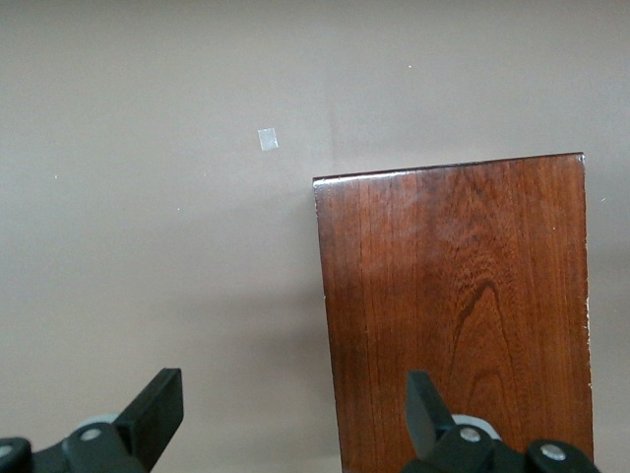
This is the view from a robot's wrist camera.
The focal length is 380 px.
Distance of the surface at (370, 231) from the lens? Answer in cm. ~35.6 cm
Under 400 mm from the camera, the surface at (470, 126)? no
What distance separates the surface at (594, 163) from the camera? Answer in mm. ~562 mm
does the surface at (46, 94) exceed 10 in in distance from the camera yes
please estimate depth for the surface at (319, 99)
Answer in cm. ~54.6 cm
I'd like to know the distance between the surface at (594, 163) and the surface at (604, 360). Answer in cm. ~30.7 cm
